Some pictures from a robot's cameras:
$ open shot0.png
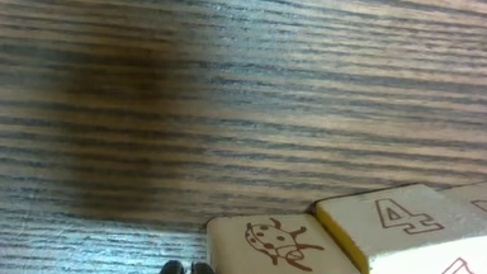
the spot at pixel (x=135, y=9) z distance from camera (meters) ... 0.093
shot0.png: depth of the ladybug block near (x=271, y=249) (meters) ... 0.097
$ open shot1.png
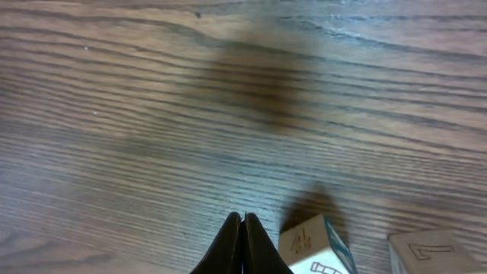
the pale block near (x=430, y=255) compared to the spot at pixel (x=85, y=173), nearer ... pale block near (x=430, y=255)
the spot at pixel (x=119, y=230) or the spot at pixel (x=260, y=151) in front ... spot at pixel (x=260, y=151)
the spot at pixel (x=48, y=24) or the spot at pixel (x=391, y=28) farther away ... spot at pixel (x=48, y=24)
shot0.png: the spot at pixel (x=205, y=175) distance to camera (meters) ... 0.108
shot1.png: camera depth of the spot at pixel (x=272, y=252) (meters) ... 0.063
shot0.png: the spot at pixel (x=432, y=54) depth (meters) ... 0.112
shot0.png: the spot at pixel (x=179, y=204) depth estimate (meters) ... 0.108
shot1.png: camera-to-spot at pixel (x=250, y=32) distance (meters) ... 0.122
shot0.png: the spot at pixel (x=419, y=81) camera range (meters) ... 0.113
